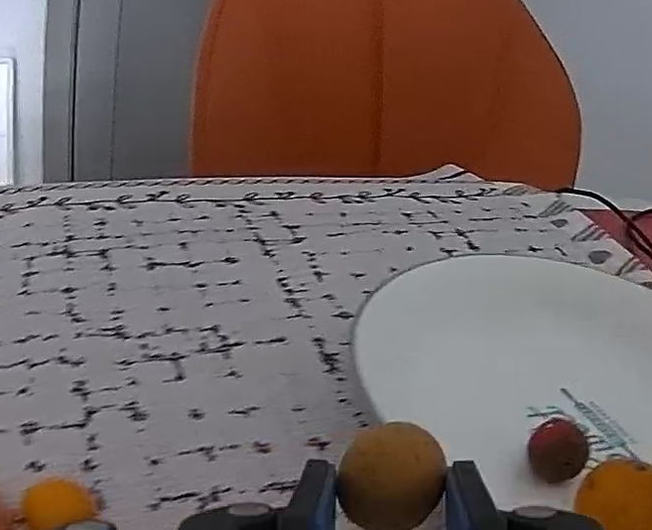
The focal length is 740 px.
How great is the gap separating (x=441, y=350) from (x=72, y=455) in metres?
0.164

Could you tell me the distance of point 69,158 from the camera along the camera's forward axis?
1.636 meters

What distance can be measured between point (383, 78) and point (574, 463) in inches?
24.18

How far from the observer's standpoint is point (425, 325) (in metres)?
0.328

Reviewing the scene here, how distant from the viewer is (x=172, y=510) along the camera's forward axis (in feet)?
0.799

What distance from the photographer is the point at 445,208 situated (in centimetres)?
51.0

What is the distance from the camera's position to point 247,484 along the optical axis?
0.849 ft

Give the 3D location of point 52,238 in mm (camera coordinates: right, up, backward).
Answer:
(-156, 16, -401)

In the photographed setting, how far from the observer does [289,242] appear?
1.385 ft

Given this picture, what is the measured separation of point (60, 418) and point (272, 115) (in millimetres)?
473

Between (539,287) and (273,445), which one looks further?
(539,287)

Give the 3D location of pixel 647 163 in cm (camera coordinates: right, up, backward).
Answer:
(51.2, 16.9, -110.0)

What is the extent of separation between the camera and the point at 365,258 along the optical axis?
41.7 centimetres

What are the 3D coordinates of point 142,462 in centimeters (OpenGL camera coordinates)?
(-6.8, -7.1, -25.9)

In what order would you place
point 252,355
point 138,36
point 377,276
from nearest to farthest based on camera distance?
point 252,355 < point 377,276 < point 138,36

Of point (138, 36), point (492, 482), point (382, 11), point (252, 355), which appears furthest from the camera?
point (138, 36)

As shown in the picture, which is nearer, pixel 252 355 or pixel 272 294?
pixel 252 355

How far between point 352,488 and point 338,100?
66.7cm

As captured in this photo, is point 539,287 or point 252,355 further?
point 539,287

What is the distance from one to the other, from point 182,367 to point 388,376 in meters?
0.088

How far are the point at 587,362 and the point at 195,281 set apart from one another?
202 mm

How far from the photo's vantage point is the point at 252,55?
0.674 metres

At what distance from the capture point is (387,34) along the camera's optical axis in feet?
2.619
